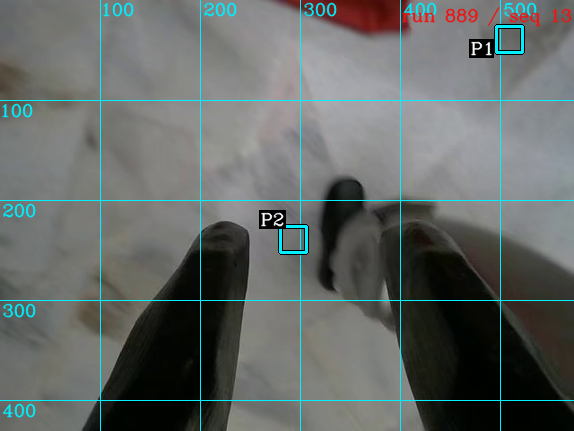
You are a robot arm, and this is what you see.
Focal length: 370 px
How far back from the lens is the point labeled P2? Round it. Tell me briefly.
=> 0.60 m, roughly.
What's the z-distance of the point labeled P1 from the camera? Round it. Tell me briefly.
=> Looks like 0.56 m.
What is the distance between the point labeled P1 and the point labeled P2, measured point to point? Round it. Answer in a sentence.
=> My estimate is 0.47 m.
